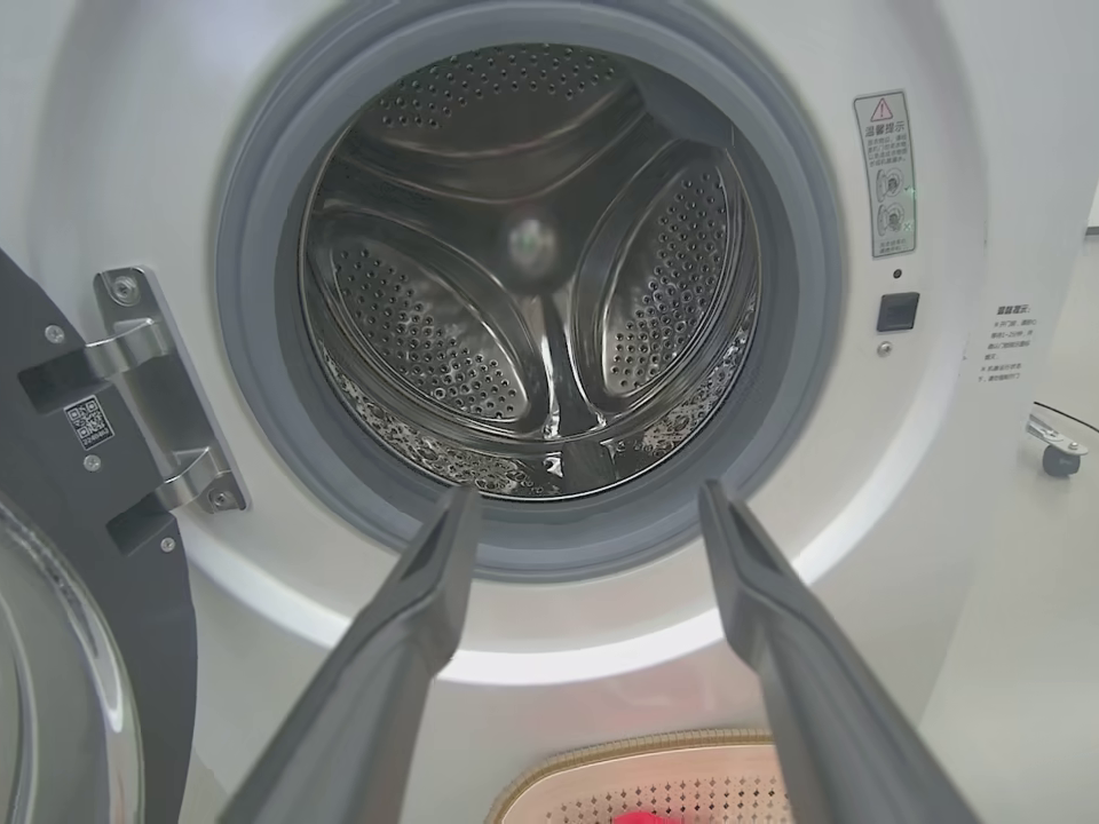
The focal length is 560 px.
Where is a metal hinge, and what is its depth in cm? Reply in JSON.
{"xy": [135, 362], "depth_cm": 24.9}
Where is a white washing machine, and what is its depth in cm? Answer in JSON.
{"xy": [781, 242], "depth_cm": 28.5}
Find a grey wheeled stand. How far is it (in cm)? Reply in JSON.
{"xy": [1066, 450], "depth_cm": 90.5}
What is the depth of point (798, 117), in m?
0.249
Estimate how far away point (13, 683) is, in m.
0.184
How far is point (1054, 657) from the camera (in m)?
0.604
